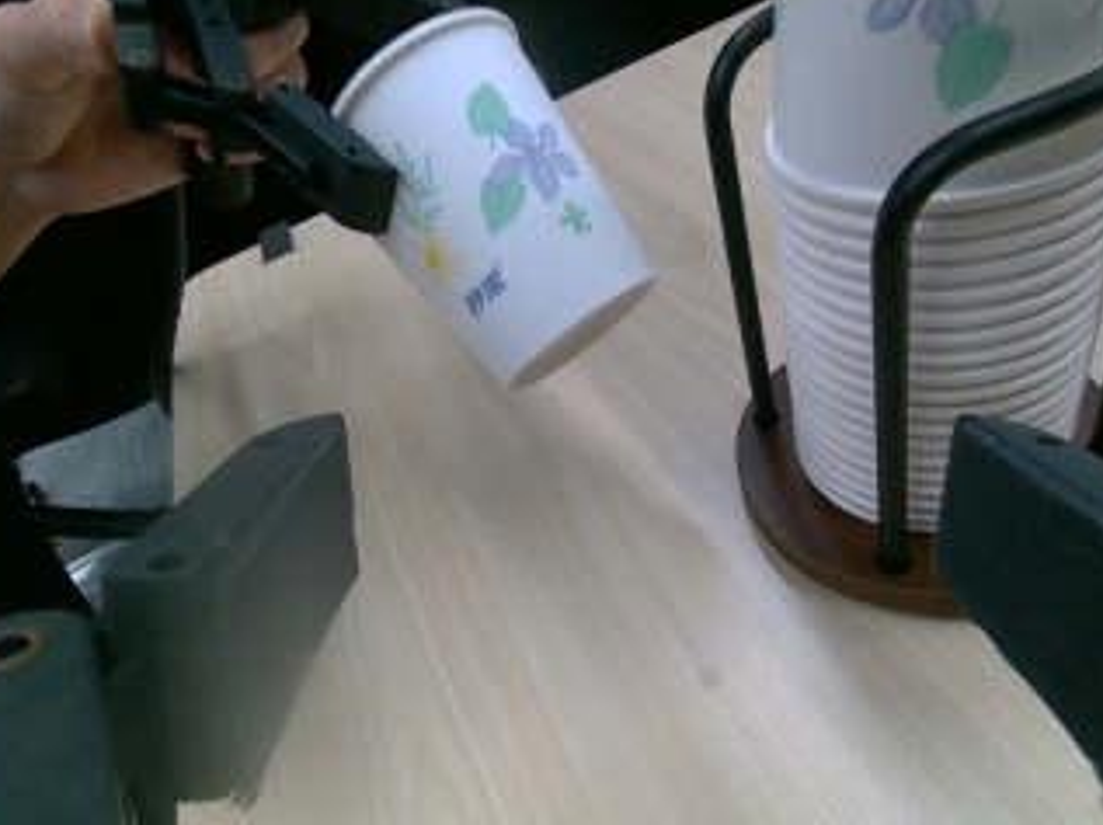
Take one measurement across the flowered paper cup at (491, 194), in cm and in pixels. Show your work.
Actual span ≈ 5.7 cm
Endpoints: (389, 253), (576, 146)
Apparent span = √((576 - 389)² + (253 - 146)²) = 215 px
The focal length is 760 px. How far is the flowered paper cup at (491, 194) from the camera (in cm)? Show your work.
Depth = focal length × actual span / apparent span = 760 × 5.7 / 215 = 20.1 cm
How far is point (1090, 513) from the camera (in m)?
0.072
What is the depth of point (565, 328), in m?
0.189
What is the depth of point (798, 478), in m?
0.223
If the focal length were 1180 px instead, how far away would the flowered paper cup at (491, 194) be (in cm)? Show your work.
Depth = focal length × actual span / apparent span = 1180 × 5.7 / 215 = 31.3 cm
